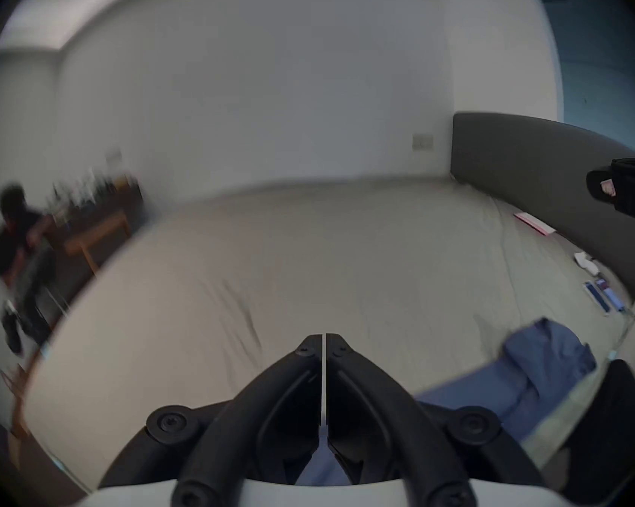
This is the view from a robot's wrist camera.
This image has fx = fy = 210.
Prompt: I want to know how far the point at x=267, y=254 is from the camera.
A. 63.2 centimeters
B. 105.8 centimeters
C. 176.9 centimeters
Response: A.

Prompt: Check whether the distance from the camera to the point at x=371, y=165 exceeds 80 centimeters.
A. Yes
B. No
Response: A.

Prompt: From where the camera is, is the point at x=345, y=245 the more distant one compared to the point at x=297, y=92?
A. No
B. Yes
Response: A.

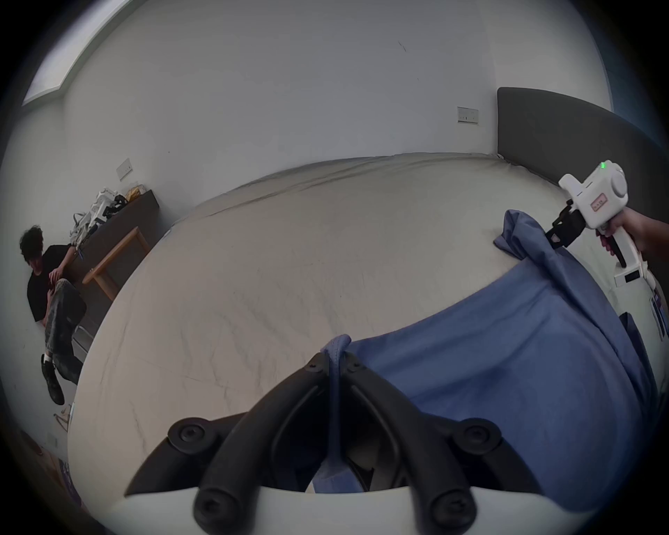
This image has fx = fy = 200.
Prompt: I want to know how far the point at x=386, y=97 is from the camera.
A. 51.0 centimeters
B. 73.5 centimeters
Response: B.

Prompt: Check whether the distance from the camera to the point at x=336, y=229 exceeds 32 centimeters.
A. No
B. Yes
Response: B.

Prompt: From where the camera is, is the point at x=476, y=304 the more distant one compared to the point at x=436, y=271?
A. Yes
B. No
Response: B.

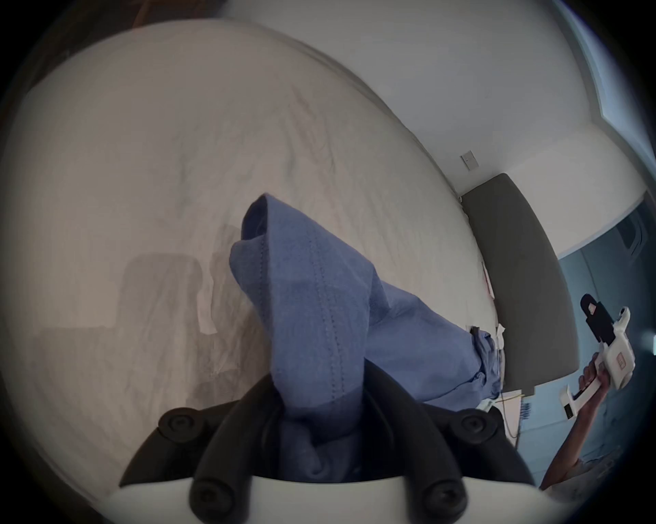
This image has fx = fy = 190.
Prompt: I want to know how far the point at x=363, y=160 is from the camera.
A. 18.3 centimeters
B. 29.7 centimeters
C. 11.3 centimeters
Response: B.

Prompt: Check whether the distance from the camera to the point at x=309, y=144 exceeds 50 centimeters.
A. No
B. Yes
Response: A.

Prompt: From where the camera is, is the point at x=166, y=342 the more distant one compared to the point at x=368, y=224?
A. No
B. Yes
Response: A.

